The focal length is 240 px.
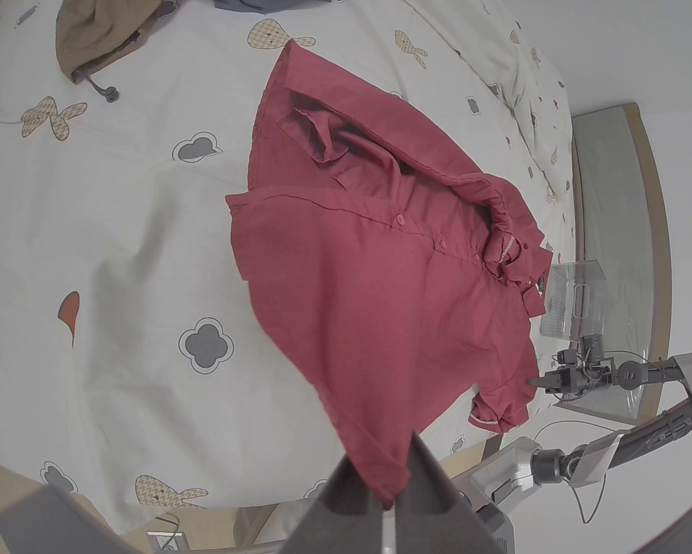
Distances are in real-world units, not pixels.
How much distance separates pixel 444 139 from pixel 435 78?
0.710 ft

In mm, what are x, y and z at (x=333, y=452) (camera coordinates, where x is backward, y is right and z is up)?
(-253, -22, -208)

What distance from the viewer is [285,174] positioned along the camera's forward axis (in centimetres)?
21.7

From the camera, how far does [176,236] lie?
0.622ft

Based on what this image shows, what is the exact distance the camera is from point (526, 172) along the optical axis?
51.4cm

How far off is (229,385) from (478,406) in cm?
39.6

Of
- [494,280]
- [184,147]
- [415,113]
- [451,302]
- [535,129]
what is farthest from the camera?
[535,129]

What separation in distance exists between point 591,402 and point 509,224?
3.037 ft

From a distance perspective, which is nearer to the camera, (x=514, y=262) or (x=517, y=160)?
(x=514, y=262)

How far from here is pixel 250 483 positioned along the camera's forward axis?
0.675 ft

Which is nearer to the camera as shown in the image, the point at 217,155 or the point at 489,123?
the point at 217,155

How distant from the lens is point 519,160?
19.64 inches

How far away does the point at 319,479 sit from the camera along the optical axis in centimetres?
24.3

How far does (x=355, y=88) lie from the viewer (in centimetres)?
19.4

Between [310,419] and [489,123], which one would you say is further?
[489,123]

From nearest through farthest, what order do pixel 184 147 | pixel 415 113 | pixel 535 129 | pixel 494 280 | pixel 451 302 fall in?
pixel 184 147 < pixel 415 113 < pixel 451 302 < pixel 494 280 < pixel 535 129

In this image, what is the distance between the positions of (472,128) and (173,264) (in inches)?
20.55

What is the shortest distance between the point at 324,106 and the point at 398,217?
12.7cm

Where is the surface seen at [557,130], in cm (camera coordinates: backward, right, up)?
(-54.9, 66.2, 50.0)

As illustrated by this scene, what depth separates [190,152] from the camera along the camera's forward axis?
0.641 ft

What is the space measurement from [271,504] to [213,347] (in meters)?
0.20

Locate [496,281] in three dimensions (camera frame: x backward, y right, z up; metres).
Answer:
(-0.397, 0.275, -0.005)

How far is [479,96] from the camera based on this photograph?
0.43 m
